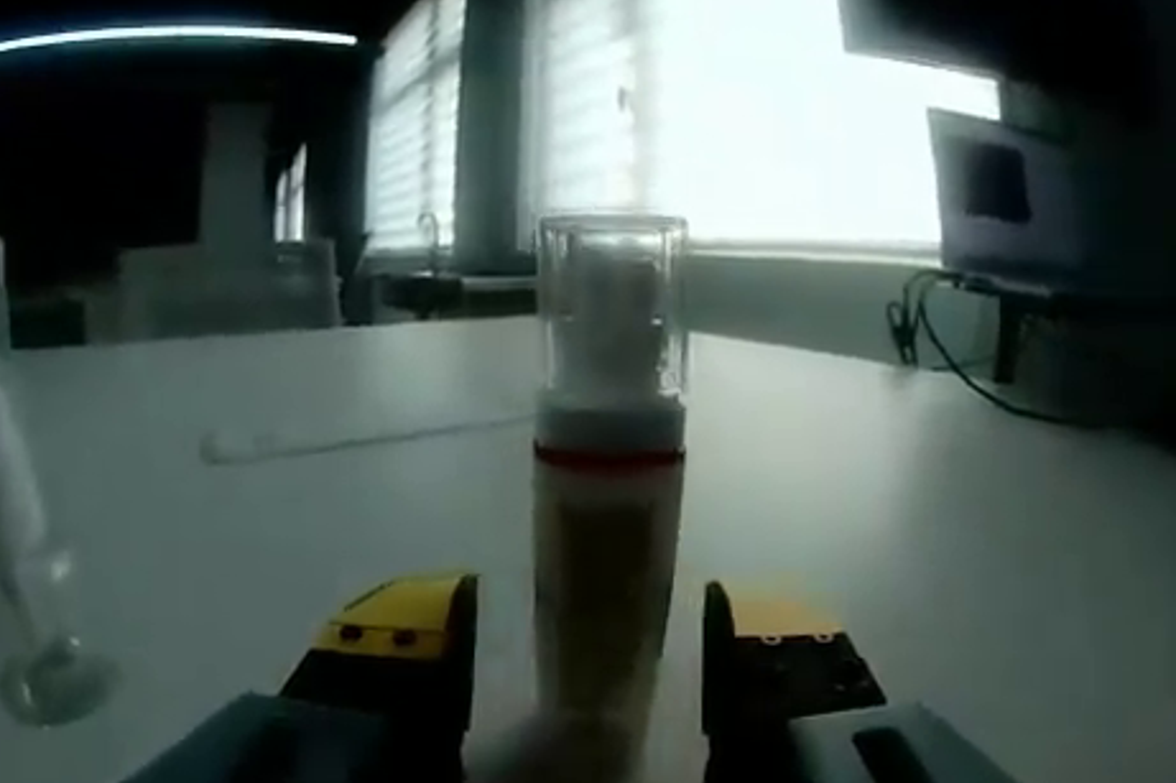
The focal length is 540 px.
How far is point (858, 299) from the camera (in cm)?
110.8
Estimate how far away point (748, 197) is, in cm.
136.1
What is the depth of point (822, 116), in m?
1.142
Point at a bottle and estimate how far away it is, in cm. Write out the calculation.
Position in the image: (610, 411)
Opposite edges: (537, 470), (682, 474)
Size in pixels = √((682 - 537)² + (474 - 470)²) = 145 px
True size ≈ 2.5 cm
Depth = focal length · true size / size in pixels = 540 · 2.5 / 145 = 9.3 cm
